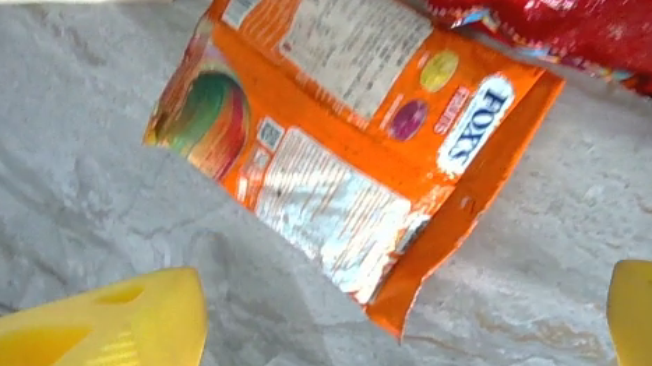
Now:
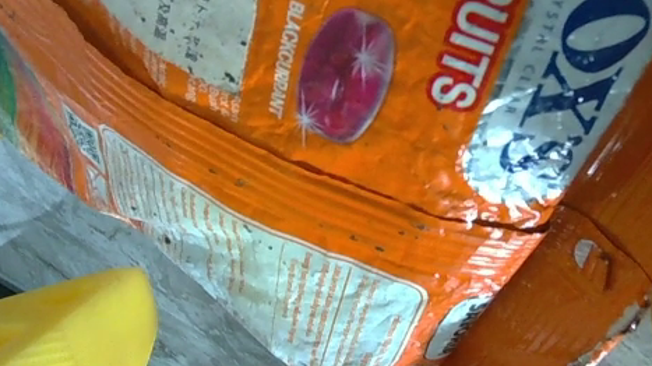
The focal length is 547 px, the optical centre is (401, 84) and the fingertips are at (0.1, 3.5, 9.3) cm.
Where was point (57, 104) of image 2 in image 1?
[259, 119]
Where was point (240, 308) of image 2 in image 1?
[318, 222]
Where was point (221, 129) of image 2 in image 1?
[357, 131]
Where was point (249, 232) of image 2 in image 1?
[351, 174]
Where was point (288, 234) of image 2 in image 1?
[367, 175]
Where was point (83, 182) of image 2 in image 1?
[244, 161]
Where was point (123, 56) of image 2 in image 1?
[321, 102]
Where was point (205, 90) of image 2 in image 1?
[357, 118]
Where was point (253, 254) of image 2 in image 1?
[345, 187]
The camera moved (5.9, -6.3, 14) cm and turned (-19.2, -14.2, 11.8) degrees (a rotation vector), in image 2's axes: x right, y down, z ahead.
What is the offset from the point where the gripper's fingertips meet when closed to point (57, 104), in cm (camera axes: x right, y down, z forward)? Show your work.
Same point in image 1: (259, 119)
Lens distortion: small
Without the rotation = (259, 119) rotated by (19.2, 14.2, -11.8) degrees = (387, -51)
Parallax in x = 387 − 57 = 330 px
Pixels from centre = 387 − 401 = -14 px
Depth = (focal length × move right − pixels from centre × move ahead) ÷ parallax = (547 × 5.9 − (-14) × 14) ÷ 330 = (3227.3 − (-196)) ÷ 330 = 3423.3 ÷ 330 = 10.4 cm
Right of the camera = (x − centre x) × depth ÷ focal length = (57 − 401) × 10.4 ÷ 547 = -6.5 cm
Down from the camera = (y − centre y) × depth ÷ focal length = (104 − 84) × 10.4 ÷ 547 = 0.4 cm
From the fingertips = (right, down, depth) − fingertips = (-6.5, 0.4, 10.4) − (0.1, 3.5, 9.3) = (-6.6, -3.1, 1.1) cm
Would the fingertips close on that exact spot? no
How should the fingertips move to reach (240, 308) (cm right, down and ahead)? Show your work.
Same point in image 1: (318, 222)
Lens distortion: small
Without the rotation = (318, 222) rotated by (19.2, 14.2, -11.8) degrees = (465, 36)
Parallax in y = 36 − 308 = -272 px
Pixels from centre = 36 − 84 = -48 px
Depth = (focal length × move down − pixels from centre × move ahead) ÷ parallax = (547 × (-6.3) − (-48) × 14) ÷ (-272) = (-3446.1 − (-672)) ÷ (-272) = -2774.1 ÷ (-272) = 10.2 cm
Right of the camera = (x − centre x) × depth ÷ focal length = (240 − 401) × 10.2 ÷ 547 = -3.0 cm
Down from the camera = (y − centre y) × depth ÷ focal length = (308 − 84) × 10.2 ÷ 547 = 4.2 cm
From the fingertips = (right, down, depth) − fingertips = (-3.0, 4.2, 10.2) − (0.1, 3.5, 9.3) = (-3.1, 0.7, 0.9) cm
Would the fingertips close on that exact spot? maybe
